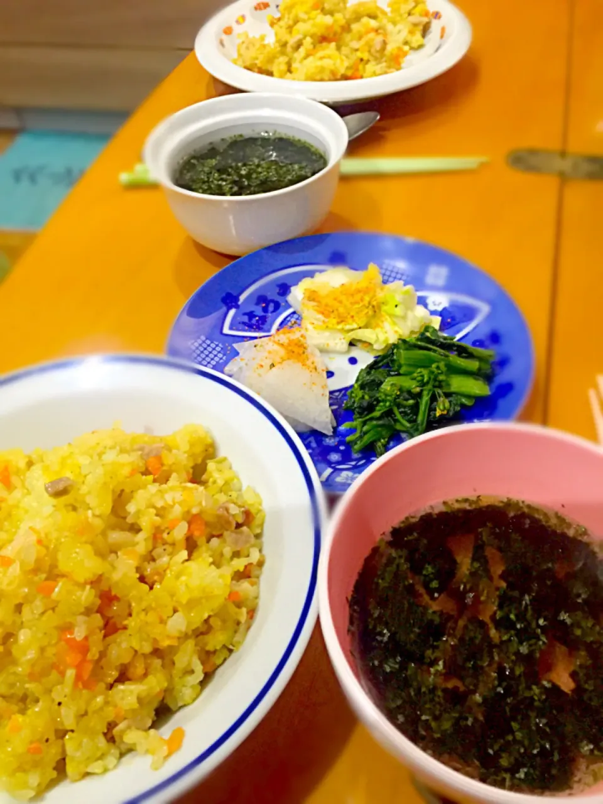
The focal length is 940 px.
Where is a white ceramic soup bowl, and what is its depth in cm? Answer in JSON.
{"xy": [259, 208], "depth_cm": 47.2}
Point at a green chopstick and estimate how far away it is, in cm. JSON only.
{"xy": [350, 169], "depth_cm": 56.0}
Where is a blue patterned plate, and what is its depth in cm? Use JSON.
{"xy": [396, 258], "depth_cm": 48.9}
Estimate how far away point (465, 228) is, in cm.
52.5
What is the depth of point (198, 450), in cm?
39.2
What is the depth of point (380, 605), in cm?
32.8
